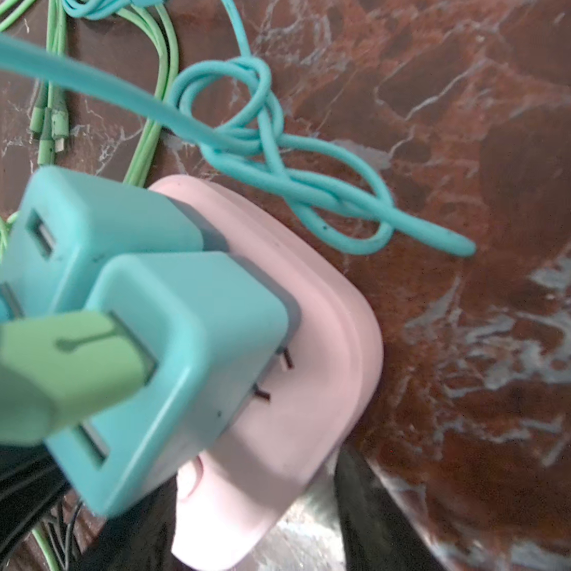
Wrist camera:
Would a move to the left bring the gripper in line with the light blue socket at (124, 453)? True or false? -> True.
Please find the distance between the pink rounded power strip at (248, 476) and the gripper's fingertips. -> Approximately 0.6 centimetres.
